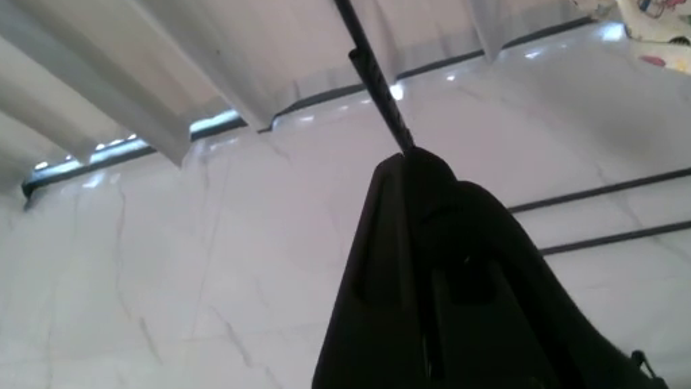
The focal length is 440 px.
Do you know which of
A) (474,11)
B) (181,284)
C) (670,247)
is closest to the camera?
(670,247)

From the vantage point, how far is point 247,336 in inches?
53.88

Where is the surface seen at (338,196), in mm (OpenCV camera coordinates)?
(-22, 7, 1512)

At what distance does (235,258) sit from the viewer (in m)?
1.55

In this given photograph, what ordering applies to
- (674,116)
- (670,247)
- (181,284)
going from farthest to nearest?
(181,284)
(674,116)
(670,247)

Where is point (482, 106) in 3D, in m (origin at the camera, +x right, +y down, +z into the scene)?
(0.469, -0.302, 1.463)

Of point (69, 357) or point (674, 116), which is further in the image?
point (69, 357)

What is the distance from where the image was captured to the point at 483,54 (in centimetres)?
154.8

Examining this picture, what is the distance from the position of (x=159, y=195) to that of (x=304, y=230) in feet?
2.50

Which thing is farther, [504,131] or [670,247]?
[504,131]

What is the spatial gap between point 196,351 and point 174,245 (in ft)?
1.49

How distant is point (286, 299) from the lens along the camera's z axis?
54.31 inches

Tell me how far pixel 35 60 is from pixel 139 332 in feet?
3.14

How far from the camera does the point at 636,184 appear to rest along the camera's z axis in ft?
3.66

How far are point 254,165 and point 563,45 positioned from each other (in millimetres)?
1220

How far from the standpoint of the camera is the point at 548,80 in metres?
1.41

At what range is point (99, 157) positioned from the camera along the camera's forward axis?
2.12 meters

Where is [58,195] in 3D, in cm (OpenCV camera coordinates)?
(-138.2, 0.2, 218.4)

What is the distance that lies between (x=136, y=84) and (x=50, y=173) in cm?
87.9

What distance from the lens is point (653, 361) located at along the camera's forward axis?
924 millimetres

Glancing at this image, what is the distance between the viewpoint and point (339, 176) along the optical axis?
155.7cm

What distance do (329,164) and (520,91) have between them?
0.71m

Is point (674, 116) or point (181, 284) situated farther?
point (181, 284)
